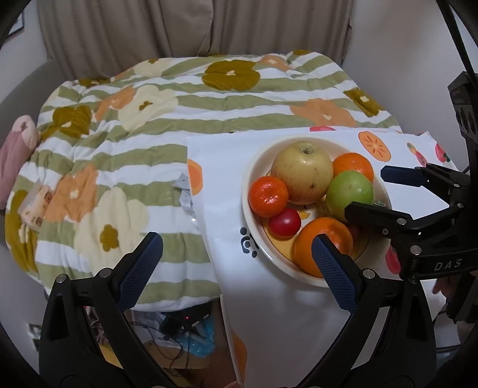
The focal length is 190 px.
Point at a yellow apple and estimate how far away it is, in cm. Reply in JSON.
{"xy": [302, 164], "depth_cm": 17.4}
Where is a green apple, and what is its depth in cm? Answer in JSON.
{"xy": [351, 186], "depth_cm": 15.0}
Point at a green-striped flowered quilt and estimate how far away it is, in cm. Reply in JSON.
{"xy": [110, 154], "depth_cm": 52.2}
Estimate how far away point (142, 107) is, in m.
0.626
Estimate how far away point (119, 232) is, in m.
0.381
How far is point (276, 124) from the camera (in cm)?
58.5
